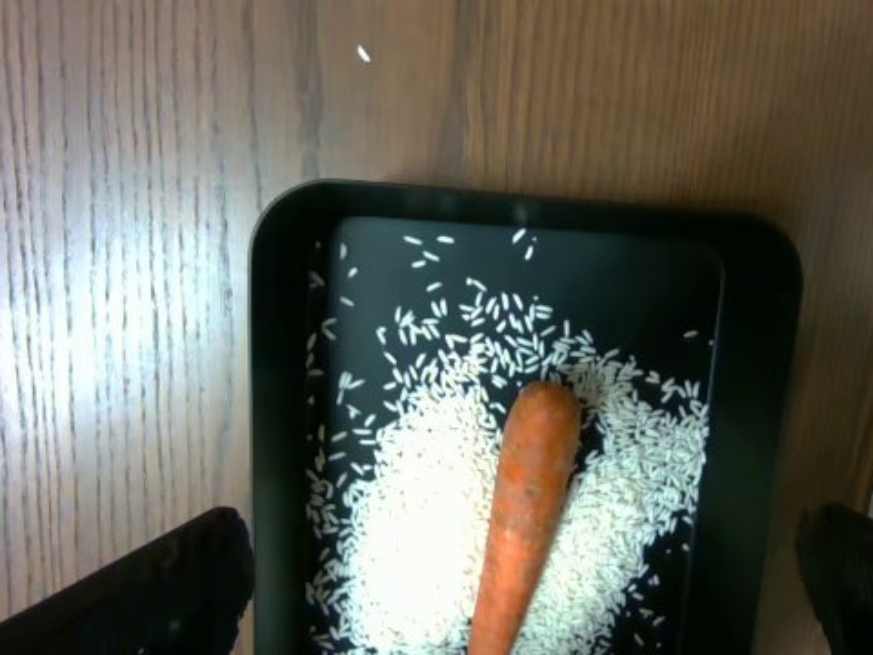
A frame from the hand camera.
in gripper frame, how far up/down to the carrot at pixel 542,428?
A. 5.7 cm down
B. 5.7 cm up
A
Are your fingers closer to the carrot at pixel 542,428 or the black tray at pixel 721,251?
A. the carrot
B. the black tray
A
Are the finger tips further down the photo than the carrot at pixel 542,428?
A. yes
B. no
A
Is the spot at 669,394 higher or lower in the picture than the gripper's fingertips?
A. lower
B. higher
B
